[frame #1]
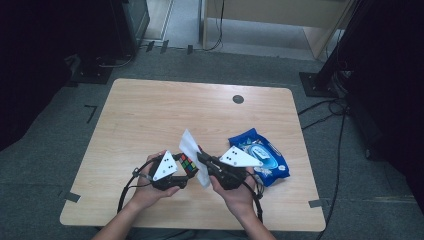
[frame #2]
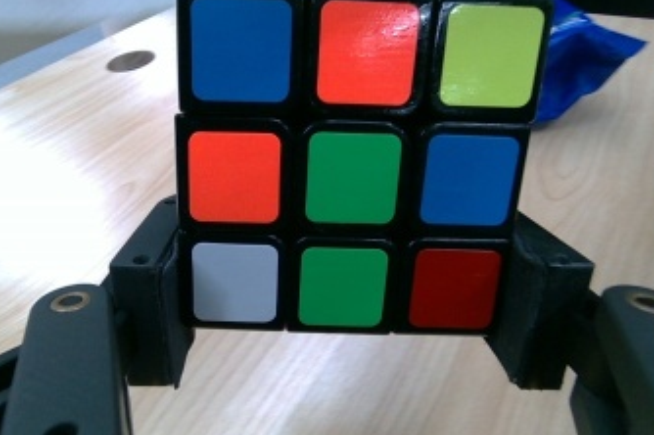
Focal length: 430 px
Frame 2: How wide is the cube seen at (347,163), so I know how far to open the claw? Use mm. About 17 mm.
